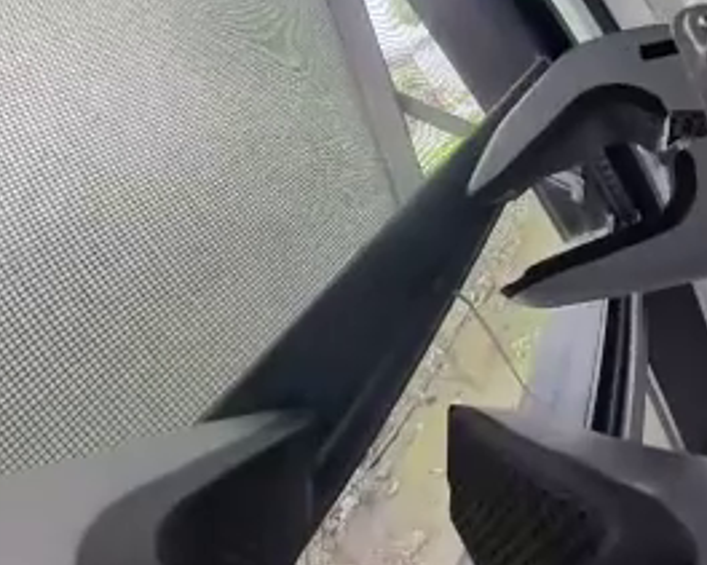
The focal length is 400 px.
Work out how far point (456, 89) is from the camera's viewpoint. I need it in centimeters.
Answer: 52.7 centimeters.
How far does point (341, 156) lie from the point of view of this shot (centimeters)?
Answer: The camera is 52.5 centimeters from point (341, 156).
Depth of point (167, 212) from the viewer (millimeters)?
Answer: Roughly 348 millimeters from the viewpoint.
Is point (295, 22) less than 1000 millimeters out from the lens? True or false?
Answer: True.
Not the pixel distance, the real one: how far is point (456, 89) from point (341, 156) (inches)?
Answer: I'd say 7.8 inches.
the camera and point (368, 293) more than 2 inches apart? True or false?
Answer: True.
